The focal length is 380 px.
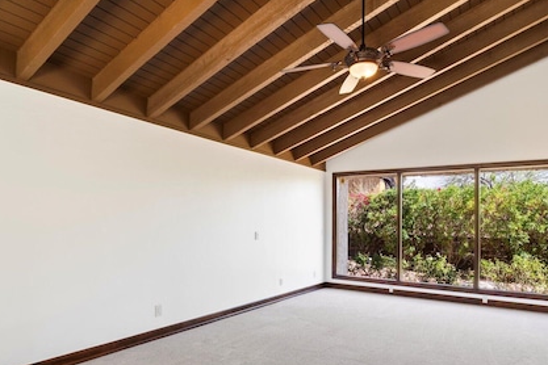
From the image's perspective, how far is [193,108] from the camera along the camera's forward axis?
4958 mm

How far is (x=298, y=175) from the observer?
709 cm

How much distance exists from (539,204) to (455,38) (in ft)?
10.4

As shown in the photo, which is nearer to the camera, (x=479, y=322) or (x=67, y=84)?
(x=67, y=84)

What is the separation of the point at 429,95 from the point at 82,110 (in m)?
4.49

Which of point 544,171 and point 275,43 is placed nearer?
point 275,43

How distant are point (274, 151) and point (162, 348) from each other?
3.57 meters

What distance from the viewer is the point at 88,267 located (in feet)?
12.2

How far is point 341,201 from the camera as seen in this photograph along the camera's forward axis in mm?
7745

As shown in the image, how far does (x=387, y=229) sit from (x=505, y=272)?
2.03 metres

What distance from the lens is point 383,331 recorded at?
174 inches

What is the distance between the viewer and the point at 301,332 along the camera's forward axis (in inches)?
174

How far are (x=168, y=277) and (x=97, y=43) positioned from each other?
2544 mm

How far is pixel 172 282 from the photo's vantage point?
4.54 metres

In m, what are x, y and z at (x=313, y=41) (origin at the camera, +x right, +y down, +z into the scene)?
(0.39, -1.36, 3.89)

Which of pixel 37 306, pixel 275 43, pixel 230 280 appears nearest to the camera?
pixel 37 306

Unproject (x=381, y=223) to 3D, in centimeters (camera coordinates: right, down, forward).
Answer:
(204, 80, 711)

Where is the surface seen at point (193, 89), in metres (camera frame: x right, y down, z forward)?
(-0.90, -1.03, 4.49)

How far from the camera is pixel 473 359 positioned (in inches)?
137

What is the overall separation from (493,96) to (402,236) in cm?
271

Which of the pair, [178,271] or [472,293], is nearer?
[178,271]

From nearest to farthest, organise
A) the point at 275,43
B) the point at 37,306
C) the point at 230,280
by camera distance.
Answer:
1. the point at 37,306
2. the point at 275,43
3. the point at 230,280

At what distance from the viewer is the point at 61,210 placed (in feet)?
11.7
